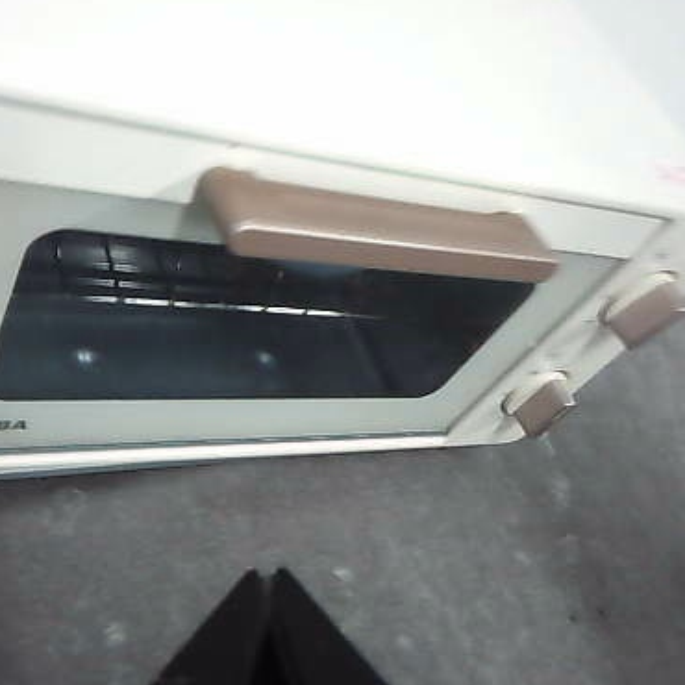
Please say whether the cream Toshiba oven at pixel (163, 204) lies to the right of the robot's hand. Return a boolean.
False

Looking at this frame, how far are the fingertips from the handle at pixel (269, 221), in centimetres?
13.8 centimetres in a straight line.

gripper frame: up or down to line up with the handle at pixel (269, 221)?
It's up in the gripper's frame.

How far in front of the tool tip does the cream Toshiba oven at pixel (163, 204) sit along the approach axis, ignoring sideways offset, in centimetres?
Estimated 14.9 centimetres.

